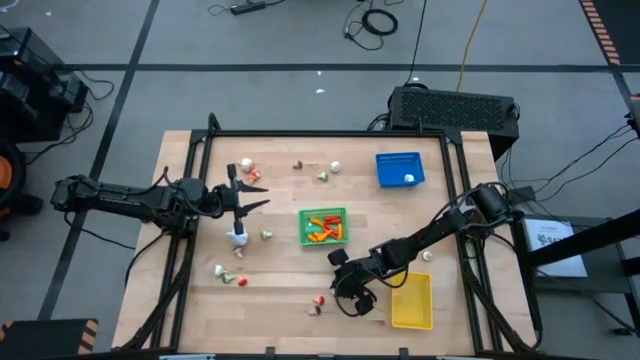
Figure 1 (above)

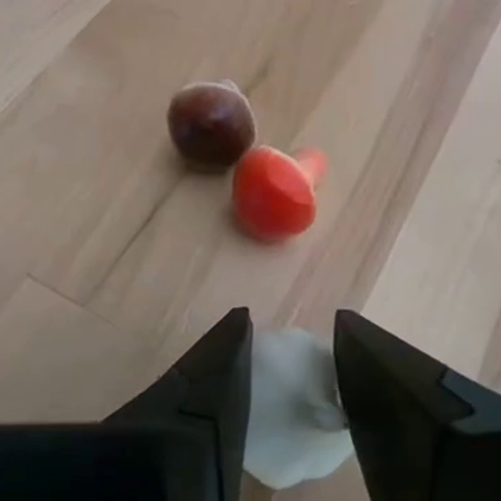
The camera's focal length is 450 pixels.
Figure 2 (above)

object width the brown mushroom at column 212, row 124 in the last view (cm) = 2.6
